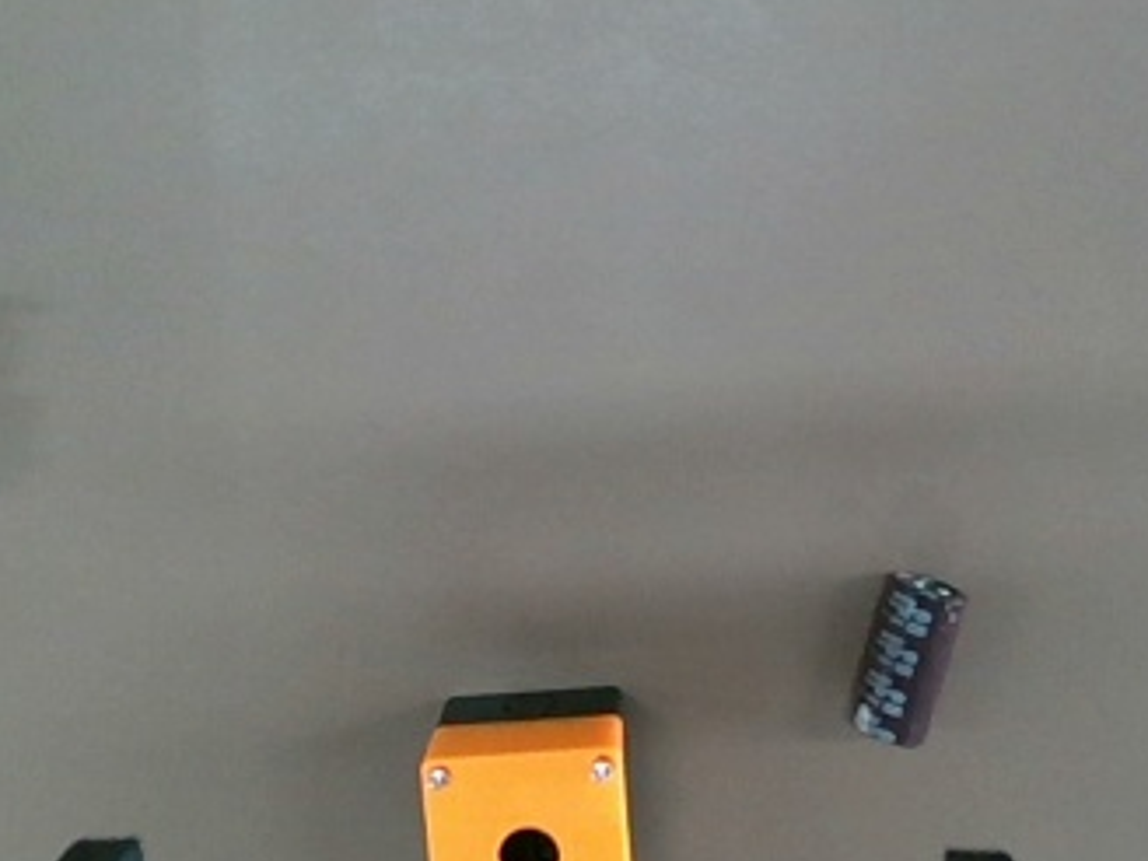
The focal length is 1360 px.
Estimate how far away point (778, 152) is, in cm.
51.2
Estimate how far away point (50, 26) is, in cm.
50.1
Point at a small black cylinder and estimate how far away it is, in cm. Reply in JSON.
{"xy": [922, 610], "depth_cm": 51.6}
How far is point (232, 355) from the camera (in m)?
0.52
